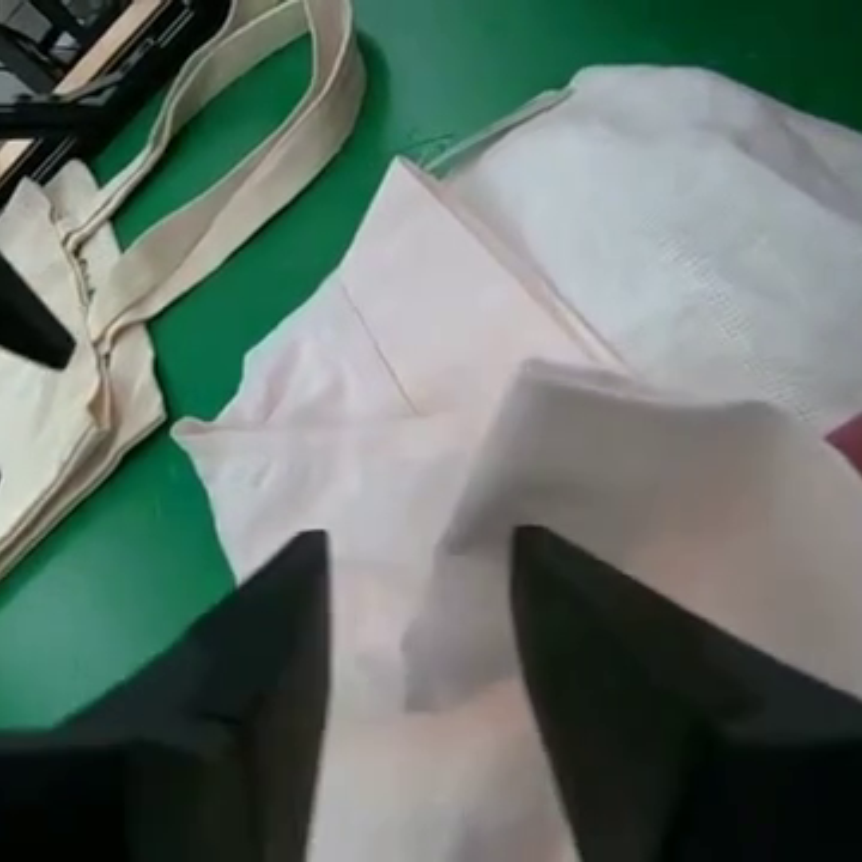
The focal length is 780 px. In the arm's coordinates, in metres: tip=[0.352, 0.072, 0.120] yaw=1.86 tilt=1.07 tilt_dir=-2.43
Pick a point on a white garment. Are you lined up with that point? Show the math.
White garment: pixel (714, 482)
Spot straight below the gripper: (687, 722)
Offset right in the picture ~ 0.034 m
Offset up in the picture ~ 0.017 m
Picture right, in the arm's axes = (cos(yaw), sin(yaw)) = (cos(1.86), sin(1.86)) = (-0.285, 0.958)
Picture up, in the arm's axes = (-sin(yaw), cos(yaw)) = (-0.958, -0.285)
Move = offset right * picture right + offset up * picture up = 0.034 * (-0.285, 0.958) + 0.017 * (-0.958, -0.285) = (-0.026, 0.028) m
Goal = tip + move = (0.352, 0.072) + (-0.026, 0.028) = (0.326, 0.100) m
Length of the move = sqrt((-0.026)**2 + 0.028**2) = 0.038 m
Lined up (within 0.02 m)? 0.038 >= 0.02, so no
